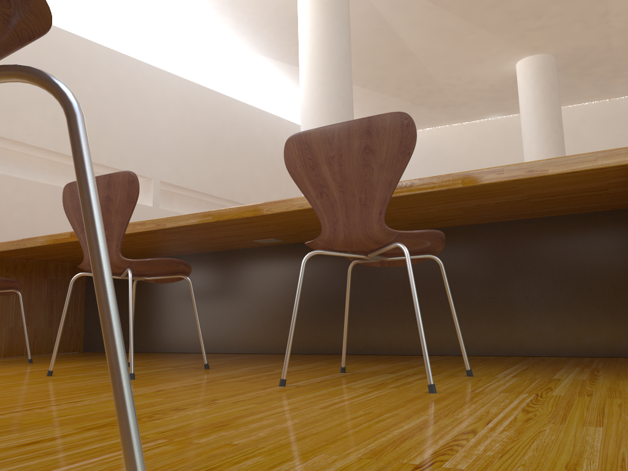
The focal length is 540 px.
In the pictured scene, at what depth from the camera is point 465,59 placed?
6.17m

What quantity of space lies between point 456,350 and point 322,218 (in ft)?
3.81

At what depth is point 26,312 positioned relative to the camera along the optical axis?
3.17 metres

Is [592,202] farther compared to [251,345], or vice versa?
[251,345]

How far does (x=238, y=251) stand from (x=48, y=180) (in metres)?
2.19

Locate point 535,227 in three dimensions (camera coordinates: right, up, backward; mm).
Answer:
(905, 34, -2227)

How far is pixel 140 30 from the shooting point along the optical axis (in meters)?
5.16

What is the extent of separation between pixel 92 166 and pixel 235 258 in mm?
2607

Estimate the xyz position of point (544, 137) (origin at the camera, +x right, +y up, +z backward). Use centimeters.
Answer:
(250, 106, -588)

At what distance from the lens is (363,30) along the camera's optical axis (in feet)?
18.2

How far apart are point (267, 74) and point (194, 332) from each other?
13.8 ft

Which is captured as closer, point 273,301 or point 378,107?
point 273,301

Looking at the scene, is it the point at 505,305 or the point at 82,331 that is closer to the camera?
the point at 505,305

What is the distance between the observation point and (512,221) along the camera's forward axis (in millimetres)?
2273

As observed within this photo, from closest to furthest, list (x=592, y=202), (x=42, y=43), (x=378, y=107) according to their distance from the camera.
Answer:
1. (x=592, y=202)
2. (x=42, y=43)
3. (x=378, y=107)

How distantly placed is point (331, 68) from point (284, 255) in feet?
6.56

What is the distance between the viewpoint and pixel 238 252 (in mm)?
2958

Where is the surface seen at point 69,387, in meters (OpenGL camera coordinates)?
(-0.70, -0.43, -1.55)

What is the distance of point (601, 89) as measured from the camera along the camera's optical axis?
271 inches

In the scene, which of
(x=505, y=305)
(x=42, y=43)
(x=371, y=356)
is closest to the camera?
(x=505, y=305)

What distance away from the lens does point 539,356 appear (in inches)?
85.1

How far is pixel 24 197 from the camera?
385cm

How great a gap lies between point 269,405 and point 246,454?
0.42 meters
